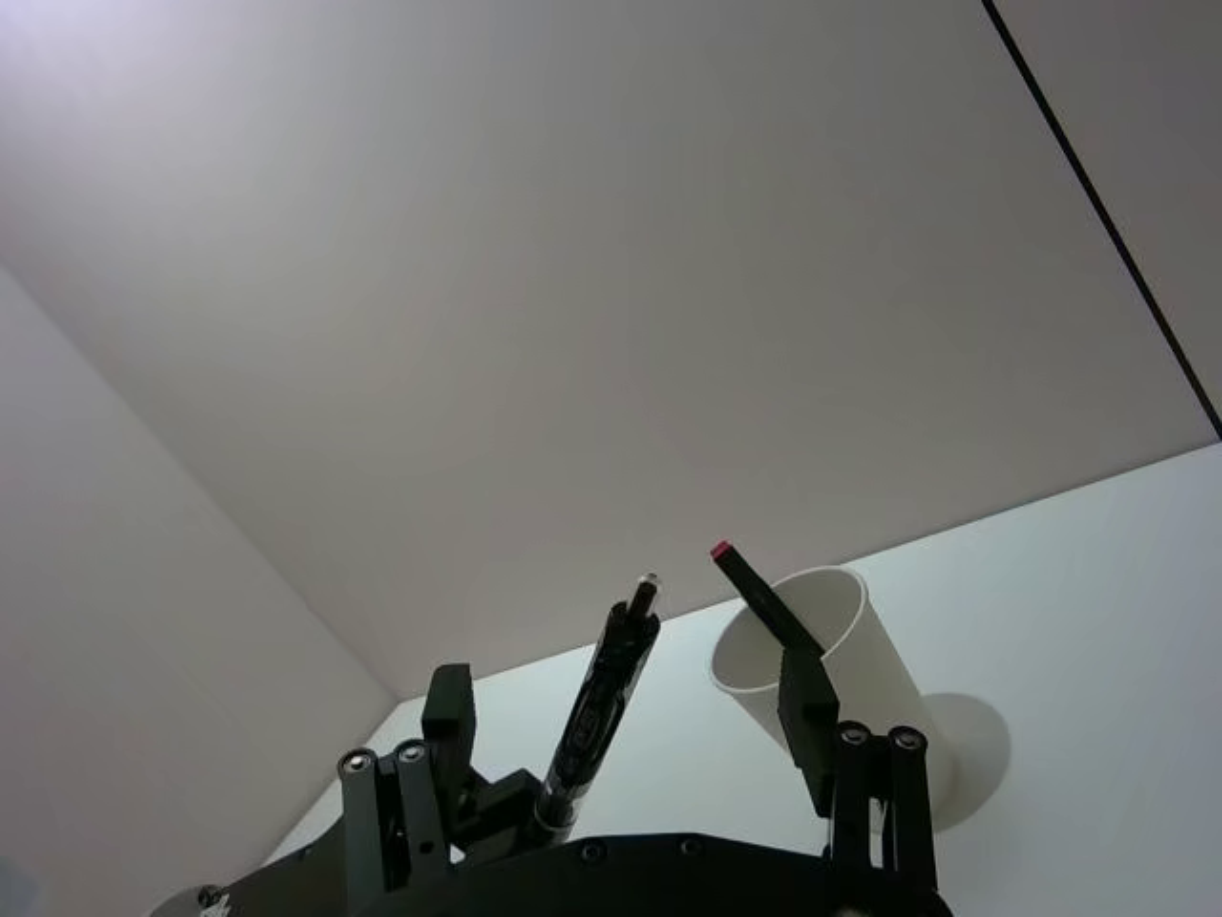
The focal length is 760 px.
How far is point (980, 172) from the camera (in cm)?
42.9
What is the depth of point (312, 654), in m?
0.938
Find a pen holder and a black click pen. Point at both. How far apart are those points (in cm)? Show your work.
Pen holder: at (825, 597), depth ≈ 39.5 cm
Black click pen: at (631, 631), depth ≈ 16.0 cm
Difference across the image ≈ 11.6 cm
Depth difference = 39.5 - 16.0 = 23.5 cm
Straight-line distance = √(difference across the image² + depth difference²) = √(11.6² + 23.5²) = 26.2 cm
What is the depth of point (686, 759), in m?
0.532
